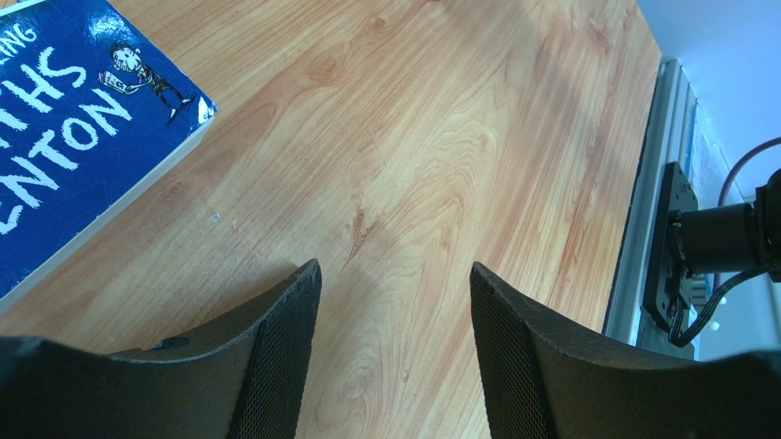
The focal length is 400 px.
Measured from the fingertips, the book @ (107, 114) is 4 inches away.
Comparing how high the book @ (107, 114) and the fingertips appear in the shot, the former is higher.
